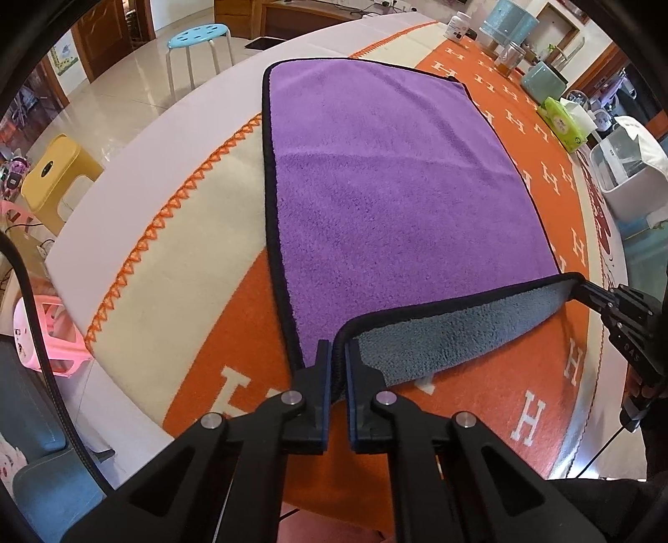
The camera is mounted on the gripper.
Need depth of the purple towel seen at x=376, y=167 from the camera.
181 mm.
In three-dimensional space, how far apart are the orange H-patterned table cover seen at x=522, y=376 and the point at x=455, y=151?
221 mm.
Could you estimate how far the orange H-patterned table cover seen at x=522, y=376 is from the camera?
167 mm.
Estimate the distance from the camera to the point at x=248, y=254.
150 mm.
At what distance from the camera does the point at x=534, y=188 appear?
242 mm.
Which sits further from the lens, the point at x=240, y=267 or the point at x=534, y=155?
The point at x=534, y=155.
Quick one: depth of the point at x=214, y=410?
123 mm.
